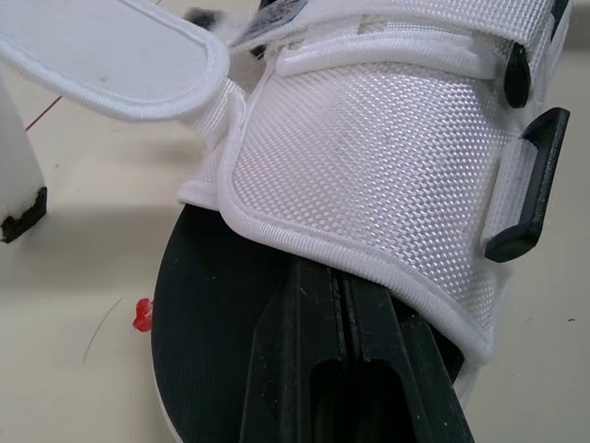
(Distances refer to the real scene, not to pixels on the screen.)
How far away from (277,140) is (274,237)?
2.4 centimetres

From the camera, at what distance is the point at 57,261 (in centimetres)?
13.3

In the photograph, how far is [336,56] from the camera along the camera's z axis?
0.088 metres

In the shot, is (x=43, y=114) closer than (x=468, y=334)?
No

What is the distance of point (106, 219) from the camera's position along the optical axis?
14.5 centimetres

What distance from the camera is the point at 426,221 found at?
75 millimetres

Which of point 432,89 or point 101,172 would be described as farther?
point 101,172

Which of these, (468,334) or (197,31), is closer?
(468,334)

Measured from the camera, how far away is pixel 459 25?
81 mm

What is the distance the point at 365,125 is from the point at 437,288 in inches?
1.45

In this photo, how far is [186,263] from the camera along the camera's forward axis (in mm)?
106

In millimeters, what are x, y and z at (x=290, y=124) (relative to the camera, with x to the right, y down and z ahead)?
(-1, -23, 87)

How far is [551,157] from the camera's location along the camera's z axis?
3.03 inches

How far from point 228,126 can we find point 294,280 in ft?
0.183

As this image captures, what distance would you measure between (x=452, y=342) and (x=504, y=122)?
0.052m

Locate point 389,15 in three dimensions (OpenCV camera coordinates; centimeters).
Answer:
(2.2, -4.8, 8.5)

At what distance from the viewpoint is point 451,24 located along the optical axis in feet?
0.267

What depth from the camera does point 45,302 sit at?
0.400 feet

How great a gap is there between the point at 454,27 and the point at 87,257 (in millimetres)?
135

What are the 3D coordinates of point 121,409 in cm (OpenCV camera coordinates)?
(-4.4, 4.8, 9.2)

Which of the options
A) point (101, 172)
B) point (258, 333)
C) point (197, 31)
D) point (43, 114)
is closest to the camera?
point (258, 333)

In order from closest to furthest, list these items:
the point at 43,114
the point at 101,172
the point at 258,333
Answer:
the point at 258,333
the point at 101,172
the point at 43,114
